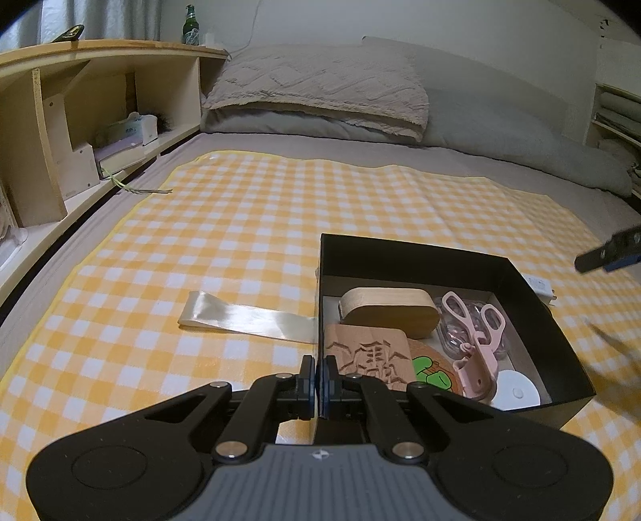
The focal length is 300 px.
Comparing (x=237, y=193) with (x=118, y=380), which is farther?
(x=237, y=193)

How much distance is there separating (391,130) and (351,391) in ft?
2.966

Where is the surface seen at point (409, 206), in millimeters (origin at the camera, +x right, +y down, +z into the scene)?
(155, -146, 481)

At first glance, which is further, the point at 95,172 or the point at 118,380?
the point at 95,172

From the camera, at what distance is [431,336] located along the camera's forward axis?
0.827ft

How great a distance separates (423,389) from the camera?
88 mm

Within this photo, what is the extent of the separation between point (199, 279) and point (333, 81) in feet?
2.541

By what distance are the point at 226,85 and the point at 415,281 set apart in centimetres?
82.1

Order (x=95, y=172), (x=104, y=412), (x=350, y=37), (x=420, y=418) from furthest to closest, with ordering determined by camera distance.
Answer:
(x=350, y=37) > (x=95, y=172) > (x=104, y=412) > (x=420, y=418)

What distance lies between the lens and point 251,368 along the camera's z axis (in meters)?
0.208

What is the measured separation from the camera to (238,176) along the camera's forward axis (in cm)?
50.8

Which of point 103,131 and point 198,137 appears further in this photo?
point 198,137

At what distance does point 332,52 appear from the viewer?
73.4cm

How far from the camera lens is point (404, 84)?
2.377 ft

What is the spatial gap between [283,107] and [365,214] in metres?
0.563

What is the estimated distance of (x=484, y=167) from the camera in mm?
757

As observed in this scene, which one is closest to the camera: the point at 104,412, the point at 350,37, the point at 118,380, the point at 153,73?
the point at 104,412

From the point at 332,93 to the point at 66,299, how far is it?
2.751ft

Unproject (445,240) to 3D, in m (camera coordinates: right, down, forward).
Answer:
(0.181, -0.075, 0.399)

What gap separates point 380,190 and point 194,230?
345 mm

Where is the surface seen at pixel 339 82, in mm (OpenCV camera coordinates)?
(61, -622, 726)

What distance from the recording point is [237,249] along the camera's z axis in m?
0.326

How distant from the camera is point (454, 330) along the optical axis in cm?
24.3
